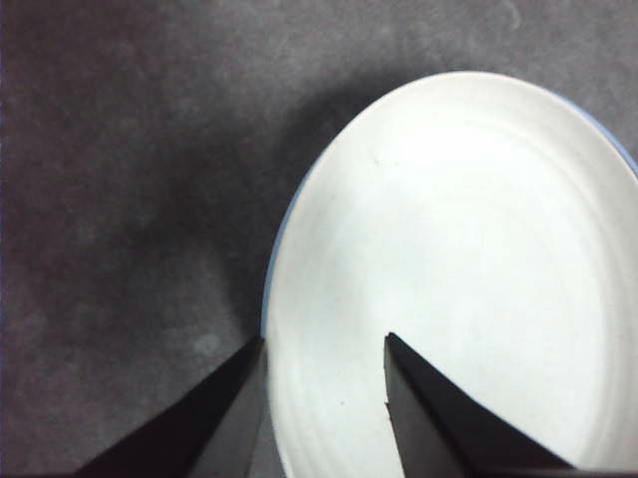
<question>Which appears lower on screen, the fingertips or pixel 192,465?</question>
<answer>Pixel 192,465.</answer>
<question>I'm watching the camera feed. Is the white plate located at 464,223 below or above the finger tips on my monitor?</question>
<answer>Above.</answer>
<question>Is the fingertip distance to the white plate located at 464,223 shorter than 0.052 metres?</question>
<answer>No.</answer>
